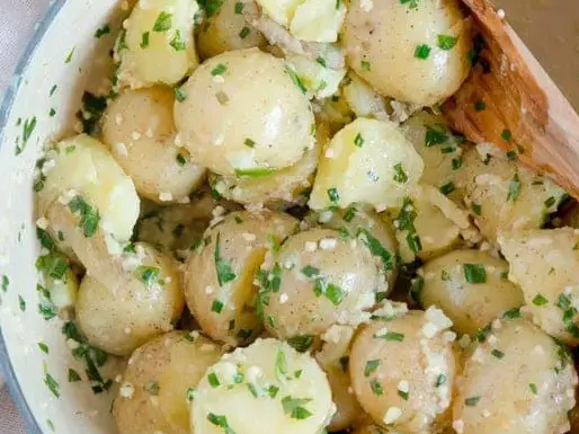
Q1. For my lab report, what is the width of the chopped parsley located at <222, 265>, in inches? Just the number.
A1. 0.2

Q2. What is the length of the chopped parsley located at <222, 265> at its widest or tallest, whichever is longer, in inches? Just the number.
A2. 0.7

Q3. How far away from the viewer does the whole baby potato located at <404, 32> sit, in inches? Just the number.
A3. 21.0

